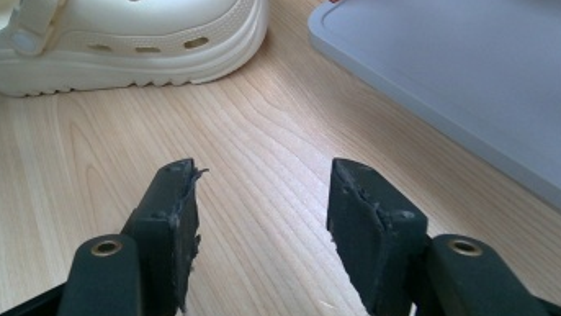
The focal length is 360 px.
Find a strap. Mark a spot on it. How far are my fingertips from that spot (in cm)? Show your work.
Where the fingertips would meet: at (262, 189), depth ≈ 11.2 cm
Strap: at (35, 25), depth ≈ 23.5 cm
Ahead = object depth - fingertip depth = 23.5 - 11.2 = 12.3 cm
Right of the fingertips ≈ -14.2 cm
Down from the fingertips ≈ -10.2 cm
Straight-line distance = √(ahead² + right² + down²) = √(12.3² + (-14.2)² + (-10.2)²) = 21.4 cm
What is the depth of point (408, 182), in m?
0.188
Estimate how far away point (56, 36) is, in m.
0.247
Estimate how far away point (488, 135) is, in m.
0.181
